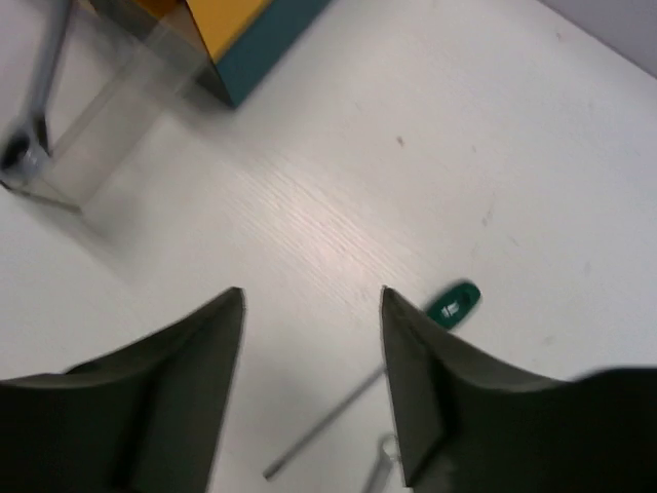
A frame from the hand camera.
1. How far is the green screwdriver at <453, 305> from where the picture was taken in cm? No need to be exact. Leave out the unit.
35
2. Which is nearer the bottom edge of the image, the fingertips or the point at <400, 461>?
the point at <400, 461>
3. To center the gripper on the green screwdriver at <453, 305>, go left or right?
right
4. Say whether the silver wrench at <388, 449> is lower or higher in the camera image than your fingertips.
lower
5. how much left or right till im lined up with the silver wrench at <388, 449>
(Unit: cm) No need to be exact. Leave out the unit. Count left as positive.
-6
